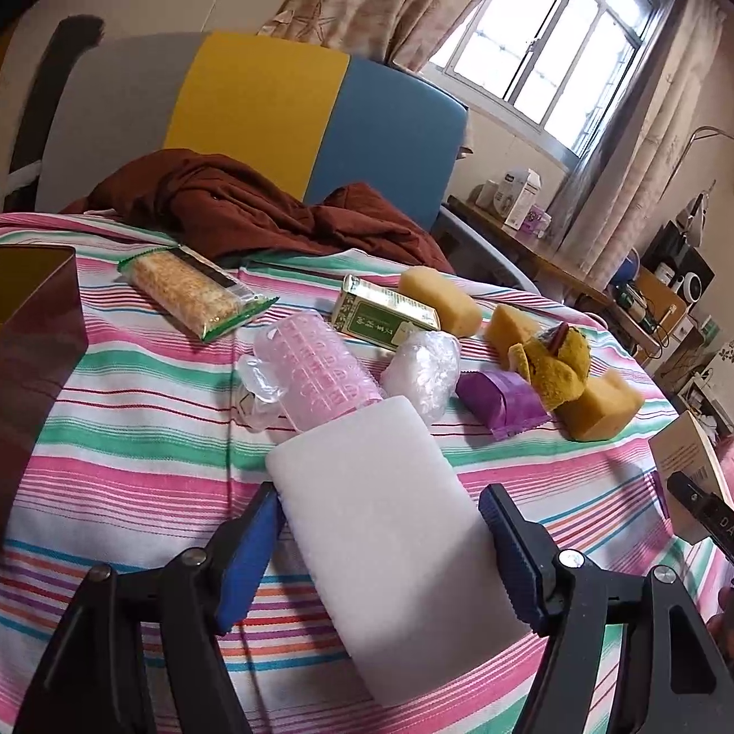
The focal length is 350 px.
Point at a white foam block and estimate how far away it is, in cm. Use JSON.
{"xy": [383, 520], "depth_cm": 10.2}
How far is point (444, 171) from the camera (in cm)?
80.3
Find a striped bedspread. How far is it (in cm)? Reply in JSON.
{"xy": [129, 452], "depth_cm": 10.9}
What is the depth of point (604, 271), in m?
1.28
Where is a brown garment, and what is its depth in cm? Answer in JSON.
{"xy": [248, 209], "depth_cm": 24.8}
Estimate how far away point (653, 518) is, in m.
0.22
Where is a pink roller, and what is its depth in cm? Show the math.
Location: (321, 367)
Opposite edges: (279, 385), (349, 351)
Apparent span = sqrt((349 - 279)^2 + (385 - 351)^2) = 78 px
Real span ≈ 3.6 cm
Depth = focal length * real span / apparent span = 350 * 3.6 / 78 = 16.2 cm
